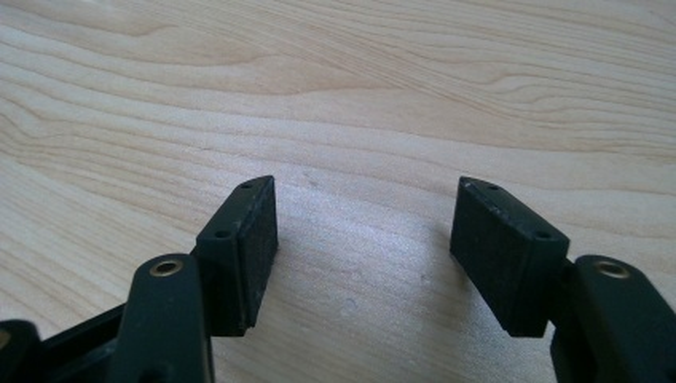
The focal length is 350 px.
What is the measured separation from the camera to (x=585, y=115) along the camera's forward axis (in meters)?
0.140

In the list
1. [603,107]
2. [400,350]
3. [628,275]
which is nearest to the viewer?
[628,275]

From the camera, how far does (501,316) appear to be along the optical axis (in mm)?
77

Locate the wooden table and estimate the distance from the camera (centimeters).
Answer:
(399,88), 14.6 centimeters

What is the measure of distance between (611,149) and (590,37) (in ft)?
0.207

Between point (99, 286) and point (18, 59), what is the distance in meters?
0.118

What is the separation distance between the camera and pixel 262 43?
0.515 ft

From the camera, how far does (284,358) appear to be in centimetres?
10.0

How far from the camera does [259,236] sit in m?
0.080

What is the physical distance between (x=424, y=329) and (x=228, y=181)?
8.3 centimetres

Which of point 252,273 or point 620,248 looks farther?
point 620,248

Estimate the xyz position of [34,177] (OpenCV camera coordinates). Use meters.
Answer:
(-0.111, -0.005, 0.126)

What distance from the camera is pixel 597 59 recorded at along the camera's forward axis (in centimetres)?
15.4

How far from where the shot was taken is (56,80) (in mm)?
147

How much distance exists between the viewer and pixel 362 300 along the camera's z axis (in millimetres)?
108

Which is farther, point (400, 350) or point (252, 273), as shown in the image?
point (400, 350)

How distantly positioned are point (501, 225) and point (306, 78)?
4.06 inches

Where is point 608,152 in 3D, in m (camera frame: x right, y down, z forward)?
(0.105, -0.015, 0.133)
